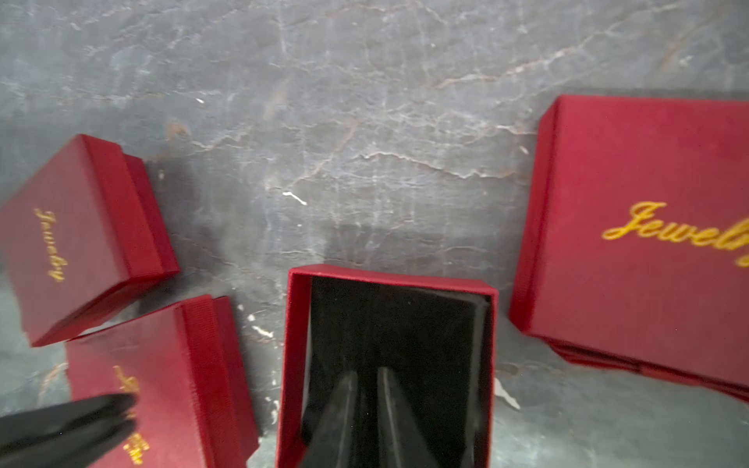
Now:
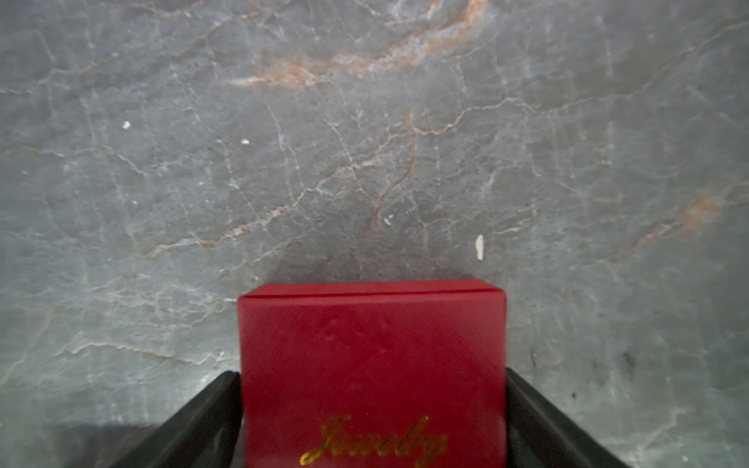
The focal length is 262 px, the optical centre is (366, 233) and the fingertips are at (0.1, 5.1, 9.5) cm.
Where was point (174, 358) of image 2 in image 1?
[443, 170]
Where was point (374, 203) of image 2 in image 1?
[670, 45]
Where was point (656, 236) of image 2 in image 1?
out of view
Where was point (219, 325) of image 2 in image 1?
[488, 147]
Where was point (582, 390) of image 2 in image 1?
out of view
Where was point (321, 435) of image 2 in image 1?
[630, 217]
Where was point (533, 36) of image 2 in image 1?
out of view
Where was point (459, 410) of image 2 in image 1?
out of view
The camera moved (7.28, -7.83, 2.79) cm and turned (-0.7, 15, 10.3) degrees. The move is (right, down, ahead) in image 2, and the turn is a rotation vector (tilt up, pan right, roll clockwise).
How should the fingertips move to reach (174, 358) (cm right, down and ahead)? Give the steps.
Same point in image 1: (443, 170)
Lens distortion: small
With the camera's turn undone = (443, 170) rotated by (0.7, -15, -10.3) degrees = (361, 163)
Shift in y = 163 - 358 = -195 px
Pixels from centre = 163 - 233 = -70 px
Depth = (focal length * move down - pixels from centre * move ahead) / shift = (262 * (-7.83) - (-70) * 2.79) / (-195) = (-2051.46 - (-195.3)) / (-195) = -1856.16 / (-195) = 9.5 cm
Right of the camera ≈ -7.0 cm
Down from the camera ≈ 4.3 cm
Offset = (right, down, depth) - fingertips = (-7.0, 4.3, 9.5) - (0.1, 5.1, 9.5) = (-7.1, -0.8, 0.0) cm
Would the fingertips close on that exact spot? no
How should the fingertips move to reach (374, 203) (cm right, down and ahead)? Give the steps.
Same point in image 1: (670, 45)
Lens distortion: small
With the camera's turn undone = (670, 45) rotated by (0.7, -15, -10.3) degrees = (518, 42)
Shift in y = 42 - 203 = -161 px
Pixels from centre = 42 - 233 = -191 px
Depth = (focal length * move down - pixels from centre * move ahead) / shift = (262 * (-7.83) - (-191) * 2.79) / (-161) = (-2051.46 - (-532.89)) / (-161) = -1518.57 / (-161) = 9.4 cm
Right of the camera = (x - centre x) * depth / focal length = (374 - 366) * 9.4 / 262 = 0.3 cm
Down from the camera = (y - centre y) * depth / focal length = (203 - 233) * 9.4 / 262 = -1.1 cm
Offset = (right, down, depth) - fingertips = (0.3, -1.1, 9.4) - (0.1, 5.1, 9.5) = (0.2, -6.2, -0.1) cm
Would the fingertips close on that exact spot? no
